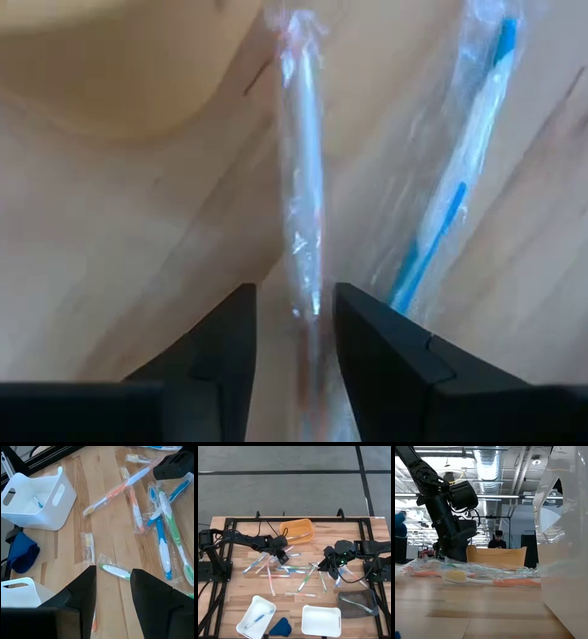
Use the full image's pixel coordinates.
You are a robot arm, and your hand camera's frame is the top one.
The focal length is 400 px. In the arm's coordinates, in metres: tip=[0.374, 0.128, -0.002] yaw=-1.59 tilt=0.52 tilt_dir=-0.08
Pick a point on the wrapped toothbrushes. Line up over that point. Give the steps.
Wrapped toothbrushes: at (298, 160)
Where the gripper would land: (298, 293)
Gap right in the picture: about 0.000 m
Gap up in the picture: about 0.040 m
Picture right, in the arm's axes = (cos(yaw), sin(yaw)) = (cos(-1.59), sin(-1.59)) = (-0.019, -1.000)
Picture up, in the arm's axes = (-sin(yaw), cos(yaw)) = (1.000, -0.019)
Move = gap right * picture right + gap up * picture up = 0.000 * (-0.019, -1.000) + 0.040 * (1.000, -0.019) = (0.040, -0.001) m
New position = tip + move = (0.374, 0.128) + (0.040, -0.001) = (0.414, 0.127) m
Length of the move = sqrt(0.040^2 + (-0.001)^2) = 0.040 m
Lined up to begin with (within 0.02 m)? 0.040 >= 0.02, so no
